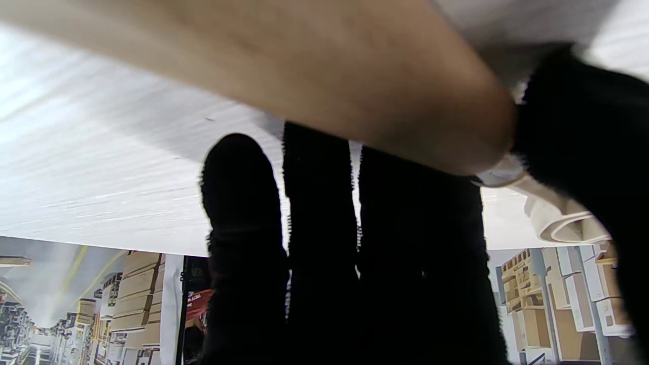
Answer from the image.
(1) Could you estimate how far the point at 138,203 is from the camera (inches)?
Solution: The depth is 6.6 in.
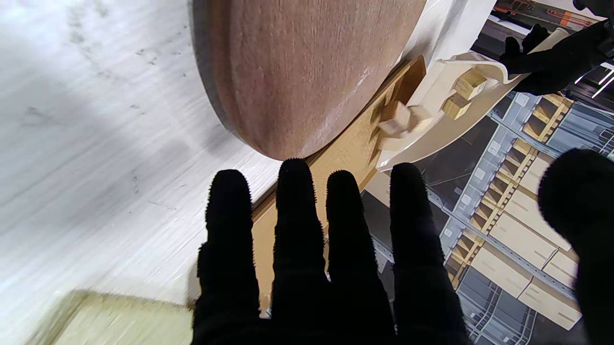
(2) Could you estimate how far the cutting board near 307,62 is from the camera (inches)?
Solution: The depth is 5.8 in.
